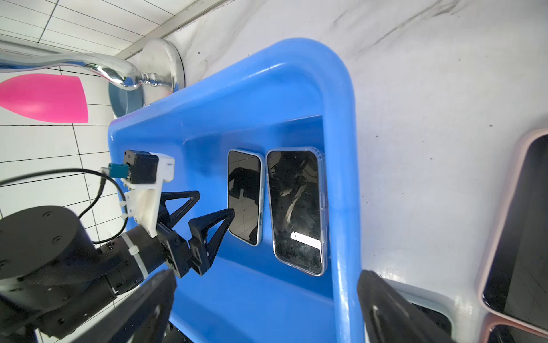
(1) What left-right shift would put the TCP in line with the phone at (297,193)?
A) 0.04 meters to the left
B) 0.04 meters to the right
Solution: B
(2) How far forward is the phone at (297,193), measured from the fingertips along where the gripper points?
A) 0.14 meters
B) 0.06 meters
Solution: A
